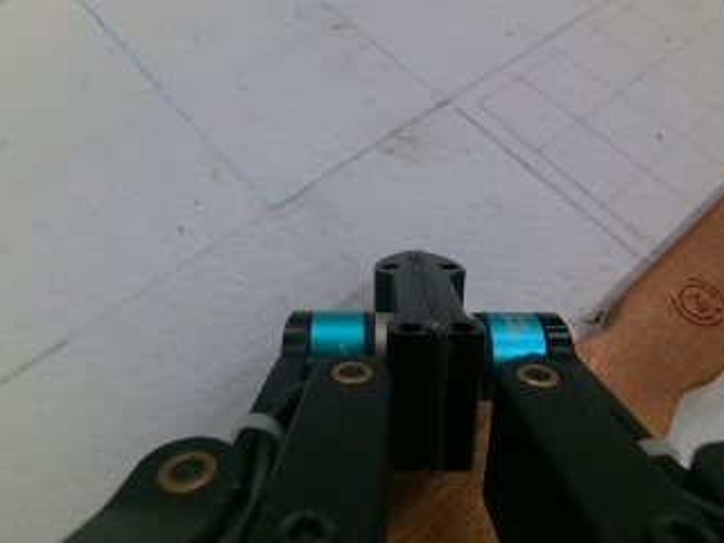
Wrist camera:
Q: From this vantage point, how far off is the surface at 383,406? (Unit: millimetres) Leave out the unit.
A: 62
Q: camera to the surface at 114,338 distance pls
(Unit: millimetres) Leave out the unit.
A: 111
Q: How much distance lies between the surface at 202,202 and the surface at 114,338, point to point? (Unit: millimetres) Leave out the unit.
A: 40
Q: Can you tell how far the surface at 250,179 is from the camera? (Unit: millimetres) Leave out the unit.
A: 133
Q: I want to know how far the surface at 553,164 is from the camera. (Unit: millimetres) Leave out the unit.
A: 138
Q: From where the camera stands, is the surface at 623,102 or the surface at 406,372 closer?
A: surface at 406,372
